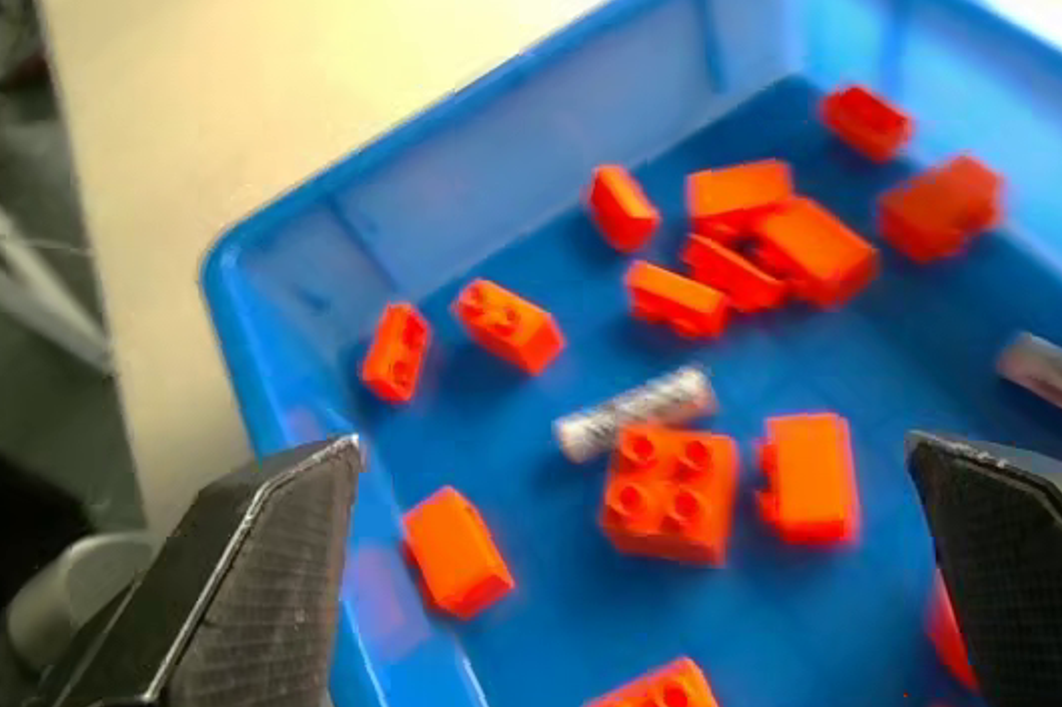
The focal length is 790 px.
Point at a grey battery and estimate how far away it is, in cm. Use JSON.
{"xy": [678, 397], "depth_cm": 22.4}
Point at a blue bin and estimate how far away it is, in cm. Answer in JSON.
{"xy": [700, 69], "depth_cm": 27.9}
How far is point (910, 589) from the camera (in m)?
0.193
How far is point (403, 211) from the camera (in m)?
0.269
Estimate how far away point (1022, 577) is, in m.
0.077
